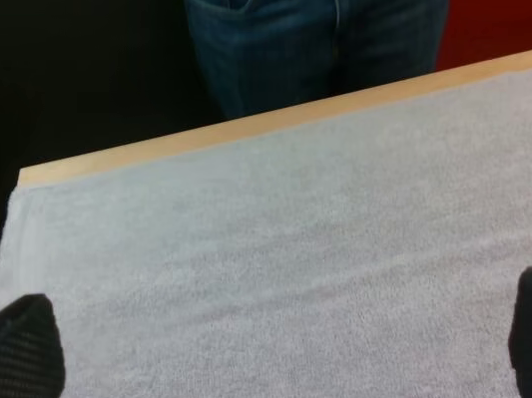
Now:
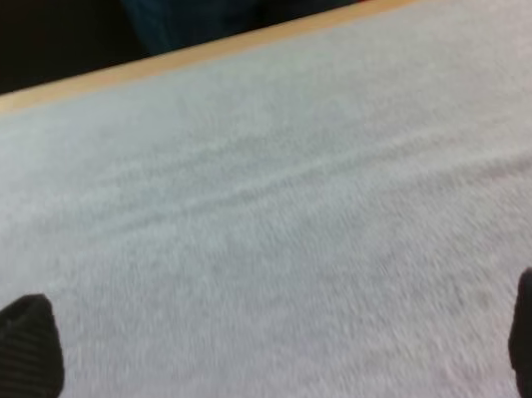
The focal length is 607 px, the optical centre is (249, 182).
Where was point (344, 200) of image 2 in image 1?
[427, 308]
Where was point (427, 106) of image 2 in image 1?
[516, 201]
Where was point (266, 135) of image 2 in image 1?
[343, 221]
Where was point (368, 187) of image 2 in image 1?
[453, 293]
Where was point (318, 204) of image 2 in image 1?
[400, 310]
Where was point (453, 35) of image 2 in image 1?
out of view
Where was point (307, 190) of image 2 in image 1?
[388, 291]
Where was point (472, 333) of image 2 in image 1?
out of view
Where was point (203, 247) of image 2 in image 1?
[279, 349]
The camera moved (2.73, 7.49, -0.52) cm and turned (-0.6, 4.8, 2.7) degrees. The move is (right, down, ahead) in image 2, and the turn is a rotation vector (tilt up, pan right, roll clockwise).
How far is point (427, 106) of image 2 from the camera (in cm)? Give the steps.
Match in image 1: (516, 201)
Lens distortion: small
Corrected for the turn = (516, 201) rotated by (0.6, -4.8, -2.7) degrees = (458, 183)
Disparity in y = 183 - 106 = 77 px
Pixels from centre = 183 - 182 = 1 px
Depth = (focal length * move down - pixels from centre * move ahead) / disparity = (607 * 7.49 - 1 * (-0.52)) / 77 = (4546.43 - (-0.52)) / 77 = 4546.95 / 77 = 59.1 cm
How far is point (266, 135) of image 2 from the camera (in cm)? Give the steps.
Match in image 1: (343, 221)
Lens distortion: small
Corrected for the turn = (343, 221) rotated by (0.6, -4.8, -2.7) degrees = (293, 211)
Disparity in y = 211 - 135 = 76 px
Pixels from centre = 211 - 182 = 29 px
Depth = (focal length * move down - pixels from centre * move ahead) / disparity = (607 * 7.49 - 29 * (-0.52)) / 76 = (4546.43 - (-15.08)) / 76 = 4561.51 / 76 = 60.0 cm
